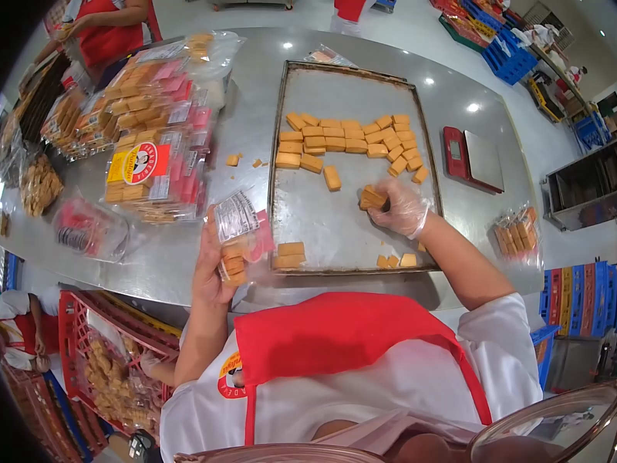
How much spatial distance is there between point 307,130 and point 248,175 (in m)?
0.14

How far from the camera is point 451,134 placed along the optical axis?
483 millimetres

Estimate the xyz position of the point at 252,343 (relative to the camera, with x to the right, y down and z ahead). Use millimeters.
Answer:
(-63, 119, 231)

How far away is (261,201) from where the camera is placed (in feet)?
1.42

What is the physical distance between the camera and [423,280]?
429 mm

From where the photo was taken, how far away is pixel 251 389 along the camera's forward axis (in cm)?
18.7

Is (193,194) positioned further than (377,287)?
No

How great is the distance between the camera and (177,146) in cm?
28.8

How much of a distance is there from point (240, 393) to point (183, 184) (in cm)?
28.3

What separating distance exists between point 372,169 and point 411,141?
0.11 m

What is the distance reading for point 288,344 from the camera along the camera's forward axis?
8.93 inches

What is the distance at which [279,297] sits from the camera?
387 millimetres

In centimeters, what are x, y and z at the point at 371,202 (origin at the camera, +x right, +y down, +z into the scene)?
(10.0, -4.7, 36.9)

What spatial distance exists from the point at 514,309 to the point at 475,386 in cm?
16.5

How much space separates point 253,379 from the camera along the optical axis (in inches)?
7.67

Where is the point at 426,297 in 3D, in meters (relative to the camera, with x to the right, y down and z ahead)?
(0.236, 0.134, 0.421)

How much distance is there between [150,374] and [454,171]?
3.797 ft

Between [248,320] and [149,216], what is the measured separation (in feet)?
0.82

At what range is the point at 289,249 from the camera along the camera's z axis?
35.9cm
